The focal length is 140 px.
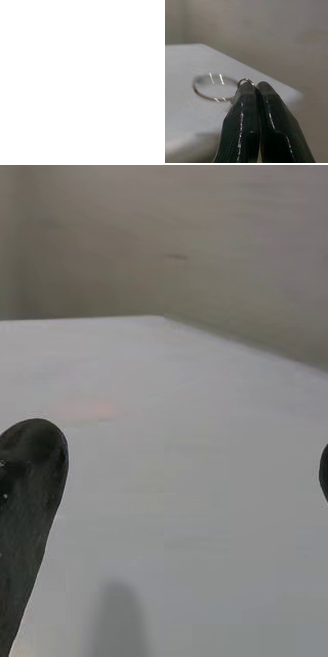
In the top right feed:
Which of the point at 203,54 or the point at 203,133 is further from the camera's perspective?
the point at 203,54

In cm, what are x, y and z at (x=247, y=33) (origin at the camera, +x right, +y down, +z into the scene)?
(0.2, -27.0, 77.6)

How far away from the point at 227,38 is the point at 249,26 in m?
0.16

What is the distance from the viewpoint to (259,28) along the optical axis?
75.4cm

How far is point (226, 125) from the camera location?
0.06 metres

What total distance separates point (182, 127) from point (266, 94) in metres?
0.19

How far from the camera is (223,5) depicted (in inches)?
32.22

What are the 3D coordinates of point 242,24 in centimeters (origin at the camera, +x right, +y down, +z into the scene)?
(-2.4, -32.3, 77.6)

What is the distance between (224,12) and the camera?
82.5cm

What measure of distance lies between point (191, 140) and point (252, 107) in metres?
0.17

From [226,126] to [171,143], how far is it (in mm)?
167

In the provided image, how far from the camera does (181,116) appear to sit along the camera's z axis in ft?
0.77

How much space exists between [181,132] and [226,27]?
30.05 inches

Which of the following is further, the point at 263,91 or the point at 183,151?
the point at 183,151

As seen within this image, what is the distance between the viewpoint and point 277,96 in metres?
0.07

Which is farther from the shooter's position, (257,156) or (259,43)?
(259,43)

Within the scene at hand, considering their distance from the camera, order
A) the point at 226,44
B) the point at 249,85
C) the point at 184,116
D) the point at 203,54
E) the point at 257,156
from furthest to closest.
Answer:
the point at 226,44 → the point at 203,54 → the point at 184,116 → the point at 249,85 → the point at 257,156

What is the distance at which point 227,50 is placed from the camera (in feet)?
2.91

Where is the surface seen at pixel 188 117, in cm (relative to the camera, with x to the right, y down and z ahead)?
(-9.9, 6.1, 23.2)

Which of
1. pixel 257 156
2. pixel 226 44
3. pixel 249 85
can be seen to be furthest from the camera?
pixel 226 44

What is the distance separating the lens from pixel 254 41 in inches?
30.42

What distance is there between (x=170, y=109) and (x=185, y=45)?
65.2cm

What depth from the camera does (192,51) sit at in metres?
0.77
